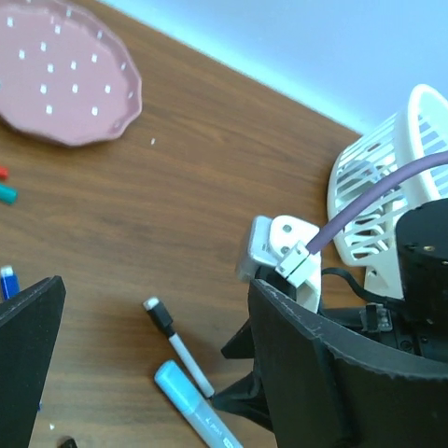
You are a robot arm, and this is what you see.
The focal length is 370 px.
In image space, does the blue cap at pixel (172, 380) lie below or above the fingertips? below
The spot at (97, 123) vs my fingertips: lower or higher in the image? higher
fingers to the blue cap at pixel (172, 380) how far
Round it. ~8 inches
